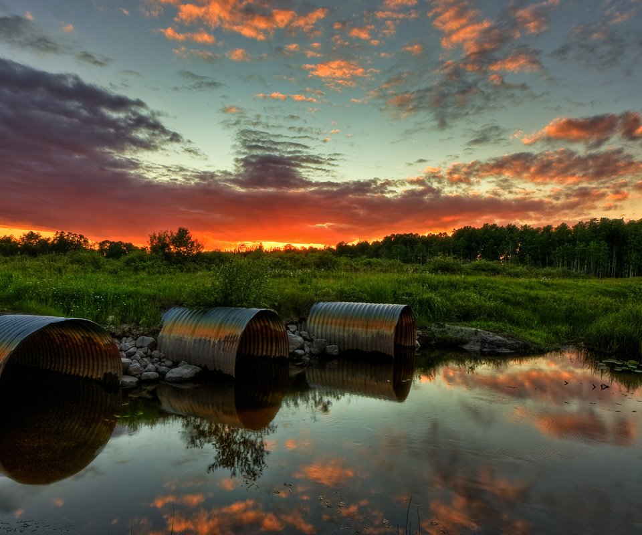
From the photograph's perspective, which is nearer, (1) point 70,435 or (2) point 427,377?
(1) point 70,435

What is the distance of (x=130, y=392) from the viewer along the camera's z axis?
1063 cm

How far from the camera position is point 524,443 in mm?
8062

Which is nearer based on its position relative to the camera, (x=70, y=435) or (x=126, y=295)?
(x=70, y=435)

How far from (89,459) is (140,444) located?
33.5 inches

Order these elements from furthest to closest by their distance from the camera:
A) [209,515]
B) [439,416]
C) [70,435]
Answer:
[439,416] > [70,435] > [209,515]

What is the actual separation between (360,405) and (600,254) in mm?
81877

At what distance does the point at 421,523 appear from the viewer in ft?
17.5

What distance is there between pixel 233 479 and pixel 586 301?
24448 millimetres

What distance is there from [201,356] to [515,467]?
321 inches

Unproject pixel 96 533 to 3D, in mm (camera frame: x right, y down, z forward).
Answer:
(-2662, 3153, 5004)

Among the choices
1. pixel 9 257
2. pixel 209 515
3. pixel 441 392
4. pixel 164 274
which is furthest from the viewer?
pixel 9 257

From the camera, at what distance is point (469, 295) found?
22.9 metres

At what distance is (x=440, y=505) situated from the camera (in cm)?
577

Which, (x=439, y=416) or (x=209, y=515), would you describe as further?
(x=439, y=416)

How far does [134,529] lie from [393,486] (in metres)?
3.50

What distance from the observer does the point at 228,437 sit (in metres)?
7.99

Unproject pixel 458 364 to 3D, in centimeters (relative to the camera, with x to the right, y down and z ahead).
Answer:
(490, 347, 1505)

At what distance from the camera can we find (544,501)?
6008 millimetres

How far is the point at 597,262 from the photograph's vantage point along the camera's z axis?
77.8 metres

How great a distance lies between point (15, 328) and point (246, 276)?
22.4ft

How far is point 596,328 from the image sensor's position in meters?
18.6

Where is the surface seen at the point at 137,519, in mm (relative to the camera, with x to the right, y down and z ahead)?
(-2300, 3163, 5285)
